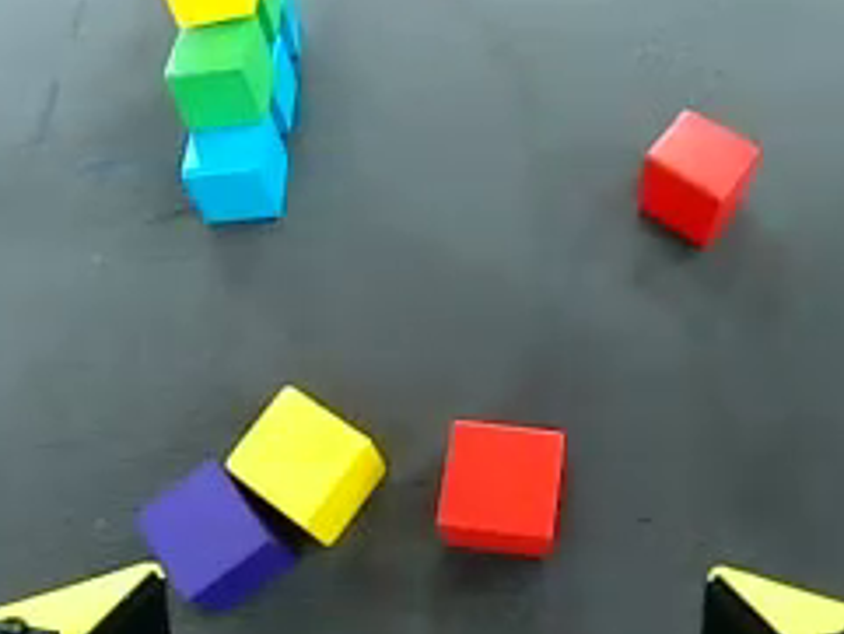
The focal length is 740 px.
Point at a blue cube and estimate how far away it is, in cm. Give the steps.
Position in the image: (232, 169)
Endpoints: (183, 177), (284, 167)
Size in the image = √((284 - 183)² + (177 - 167)²) = 101 px
Real size ≈ 3.7 cm
Distance = focal length × real size / size in the image = 740 × 3.7 / 101 = 27.1 cm
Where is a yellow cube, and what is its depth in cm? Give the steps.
Position in the image: (309, 467)
Endpoints: (274, 510), (337, 421)
Size in the image = √((337 - 274)² + (510 - 421)²) = 109 px
Real size ≈ 3.0 cm
Distance = focal length × real size / size in the image = 740 × 3.0 / 109 = 20.4 cm
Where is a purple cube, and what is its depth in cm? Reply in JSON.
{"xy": [201, 523], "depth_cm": 18.9}
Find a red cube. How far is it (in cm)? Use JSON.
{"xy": [698, 169], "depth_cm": 23.0}
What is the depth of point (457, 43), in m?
0.313
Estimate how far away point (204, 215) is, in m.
0.270
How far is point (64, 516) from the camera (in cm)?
22.4
